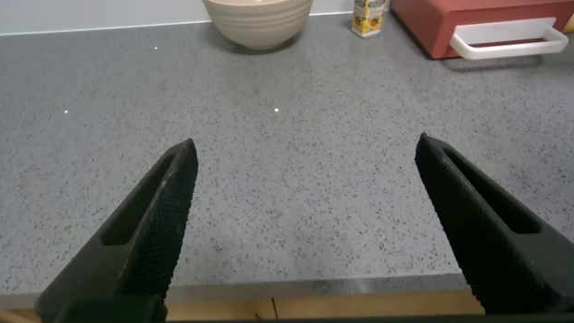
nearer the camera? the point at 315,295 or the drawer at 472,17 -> The point at 315,295
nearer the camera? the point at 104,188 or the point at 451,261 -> The point at 451,261
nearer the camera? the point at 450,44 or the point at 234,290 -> The point at 234,290
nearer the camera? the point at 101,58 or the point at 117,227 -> The point at 117,227
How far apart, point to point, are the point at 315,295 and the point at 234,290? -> 7.2 cm
